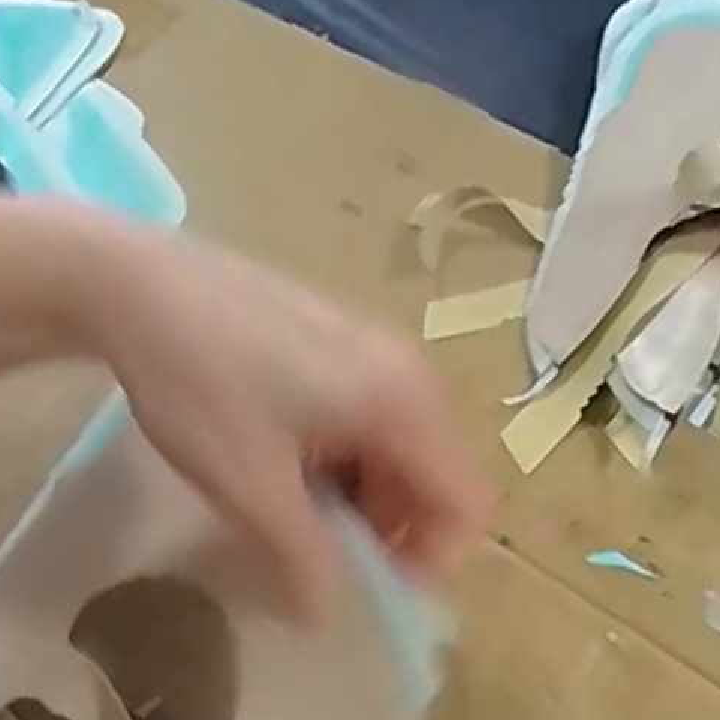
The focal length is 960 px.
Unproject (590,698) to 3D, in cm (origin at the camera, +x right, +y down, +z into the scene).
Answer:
(7.9, 11.8, 34.0)

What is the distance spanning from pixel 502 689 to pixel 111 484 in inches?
6.03

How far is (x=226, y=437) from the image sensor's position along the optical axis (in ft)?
0.78

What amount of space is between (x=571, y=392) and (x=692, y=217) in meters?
0.08

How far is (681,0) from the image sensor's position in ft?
1.55

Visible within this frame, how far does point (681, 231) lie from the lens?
395mm

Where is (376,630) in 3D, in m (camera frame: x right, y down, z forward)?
(0.004, 0.075, 0.264)

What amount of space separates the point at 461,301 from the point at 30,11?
0.30m

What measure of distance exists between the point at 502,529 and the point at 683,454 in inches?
3.06

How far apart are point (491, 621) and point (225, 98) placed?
0.965 feet

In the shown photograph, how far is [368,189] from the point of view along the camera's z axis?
46.3cm

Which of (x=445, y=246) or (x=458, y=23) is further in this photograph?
(x=458, y=23)

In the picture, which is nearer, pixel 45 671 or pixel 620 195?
pixel 45 671

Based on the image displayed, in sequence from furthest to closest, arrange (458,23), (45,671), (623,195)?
(458,23) > (623,195) > (45,671)

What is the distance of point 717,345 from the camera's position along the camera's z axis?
0.38 meters

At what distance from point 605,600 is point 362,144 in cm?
24.2

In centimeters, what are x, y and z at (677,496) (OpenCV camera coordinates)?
(11.8, 5.2, 37.6)

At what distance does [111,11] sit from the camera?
527mm

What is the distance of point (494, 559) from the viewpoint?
360 millimetres

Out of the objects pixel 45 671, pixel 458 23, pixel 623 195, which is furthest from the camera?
pixel 458 23

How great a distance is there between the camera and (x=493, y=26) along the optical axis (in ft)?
1.71

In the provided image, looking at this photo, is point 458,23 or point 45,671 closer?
point 45,671

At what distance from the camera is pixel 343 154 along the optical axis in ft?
1.55
